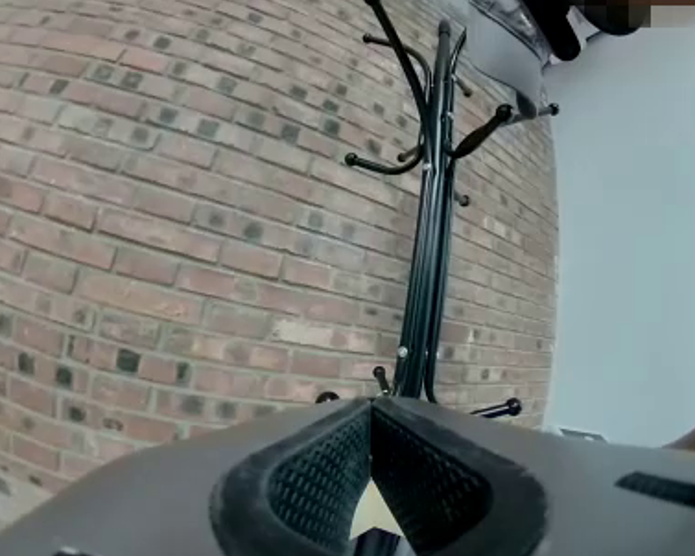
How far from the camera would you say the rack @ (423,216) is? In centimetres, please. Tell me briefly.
From where the picture was taken, the rack @ (423,216) is about 34.2 cm away.

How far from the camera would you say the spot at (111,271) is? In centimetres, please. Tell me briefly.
From where the picture was taken, the spot at (111,271) is about 42.4 cm away.

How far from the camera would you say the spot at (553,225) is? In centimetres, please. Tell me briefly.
From where the picture was taken, the spot at (553,225) is about 100.4 cm away.

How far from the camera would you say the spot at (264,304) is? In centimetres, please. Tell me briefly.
From where the picture was taken, the spot at (264,304) is about 53.5 cm away.

